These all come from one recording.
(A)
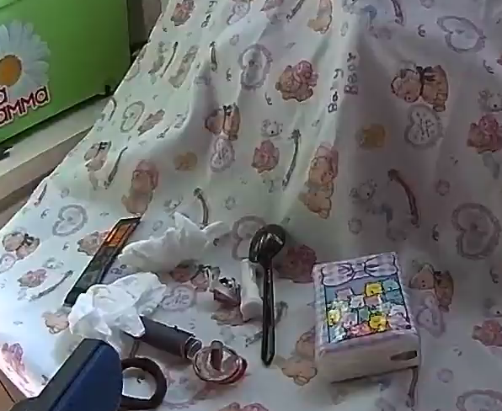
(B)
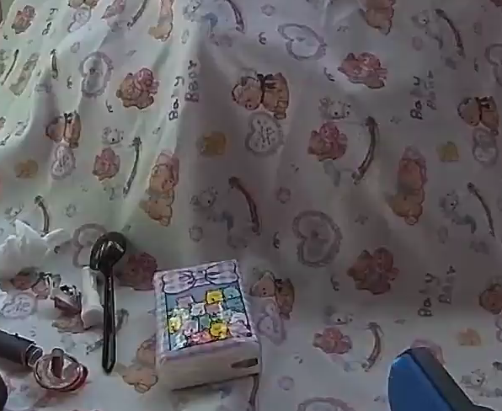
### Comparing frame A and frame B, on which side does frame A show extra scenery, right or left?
Left

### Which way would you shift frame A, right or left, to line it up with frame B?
Left

